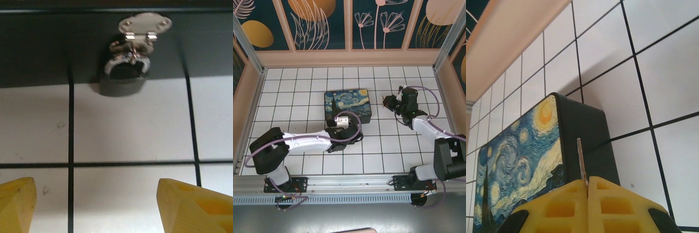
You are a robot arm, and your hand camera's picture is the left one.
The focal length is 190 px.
Q: Up or down relative to the camera picture to get the arm pointing at the small silvery metal padlock located at [126, 73]? Reply in plain English.
A: Nudge it up.
Q: Suppose you drive the end effector forward by 30 millimeters. Would you still come up short of the small silvery metal padlock located at [126, 73]? Write 1 for yes and 0 for no.
A: 1
Q: What's the horizontal offset of the small silvery metal padlock located at [126, 73] from the tool tip in this view? Reply in plain English.
A: 19 millimeters right, more or less.
